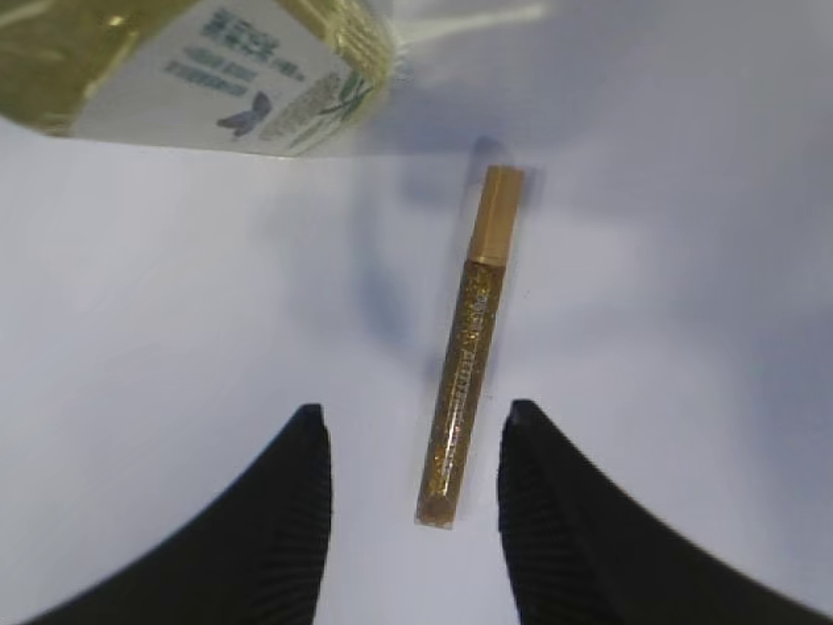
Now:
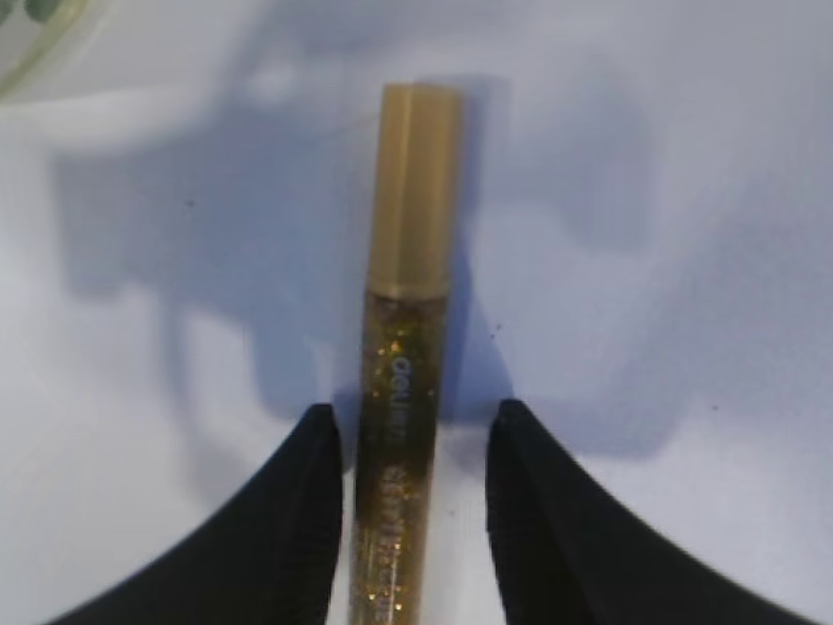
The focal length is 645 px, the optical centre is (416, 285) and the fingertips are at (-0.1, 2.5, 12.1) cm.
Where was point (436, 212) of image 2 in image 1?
[506, 222]
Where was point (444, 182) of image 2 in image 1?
[511, 208]
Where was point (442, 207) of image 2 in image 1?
[509, 220]
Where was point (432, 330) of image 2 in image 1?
[498, 282]
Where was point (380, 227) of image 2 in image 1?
[478, 226]
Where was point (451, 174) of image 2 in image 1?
[515, 206]
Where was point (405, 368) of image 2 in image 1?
[482, 299]
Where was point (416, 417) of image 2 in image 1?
[483, 326]
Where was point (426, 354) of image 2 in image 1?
[493, 293]
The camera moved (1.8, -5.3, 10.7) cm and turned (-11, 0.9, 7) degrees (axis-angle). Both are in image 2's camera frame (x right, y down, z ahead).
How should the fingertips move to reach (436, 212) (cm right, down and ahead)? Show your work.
Same point in image 1: (506, 222)
Lens distortion: small
Without the rotation = (506, 222) rotated by (11, -0.9, -7) degrees = (483, 83)
Shift in y = 83 − 212 = -129 px
Pixels from centre = 83 − 285 = -202 px
Depth = (focal length × move down − pixels from centre × move ahead) ÷ shift = (645 × (-5.3) − (-202) × 10.7) ÷ (-129) = (-3418.5 − (-2161.4)) ÷ (-129) = -1257.1 ÷ (-129) = 9.7 cm
Right of the camera = (x − centre x) × depth ÷ focal length = (436 − 416) × 9.7 ÷ 645 = 0.3 cm
Down from the camera = (y − centre y) × depth ÷ focal length = (212 − 285) × 9.7 ÷ 645 = -1.1 cm
From the fingertips = (right, down, depth) − fingertips = (0.3, -1.1, 9.7) − (-0.1, 2.5, 12.1) = (0.4, -3.6, -2.4) cm
Between the fingers? no
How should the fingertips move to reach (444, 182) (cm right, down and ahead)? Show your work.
Same point in image 1: (511, 208)
Lens distortion: small
Without the rotation = (511, 208) rotated by (11, -0.9, -7) degrees = (486, 67)
Shift in y = 67 − 182 = -115 px
Pixels from centre = 67 − 285 = -218 px
Depth = (focal length × move down − pixels from centre × move ahead) ÷ shift = (645 × (-5.3) − (-218) × 10.7) ÷ (-115) = (-3418.5 − (-2332.6)) ÷ (-115) = -1085.9 ÷ (-115) = 9.4 cm
Right of the camera = (x − centre x) × depth ÷ focal length = (444 − 416) × 9.4 ÷ 645 = 0.4 cm
Down from the camera = (y − centre y) × depth ÷ focal length = (182 − 285) × 9.4 ÷ 645 = -1.5 cm
From the fingertips = (right, down, depth) − fingertips = (0.4, -1.5, 9.4) − (-0.1, 2.5, 12.1) = (0.5, -4.0, -2.7) cm
Between the fingers? no
